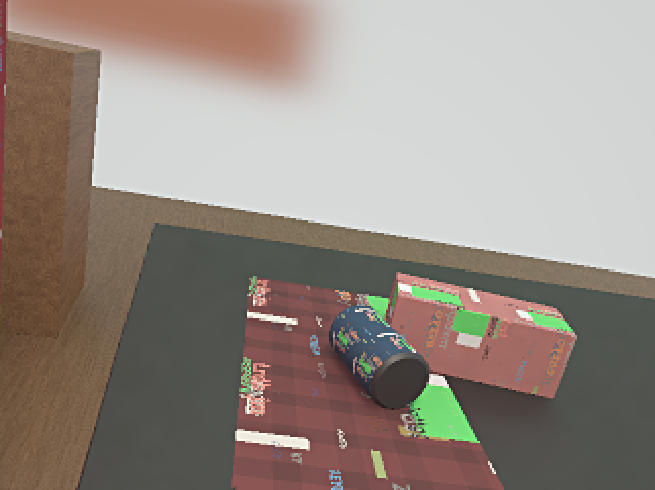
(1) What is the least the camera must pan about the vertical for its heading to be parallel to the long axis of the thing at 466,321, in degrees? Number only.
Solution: 89
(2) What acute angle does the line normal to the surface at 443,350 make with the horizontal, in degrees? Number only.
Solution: 0
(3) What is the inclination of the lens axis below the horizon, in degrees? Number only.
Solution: 15
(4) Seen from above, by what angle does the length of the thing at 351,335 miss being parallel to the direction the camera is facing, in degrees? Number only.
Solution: 25
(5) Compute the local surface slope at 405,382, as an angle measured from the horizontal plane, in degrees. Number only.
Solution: 90
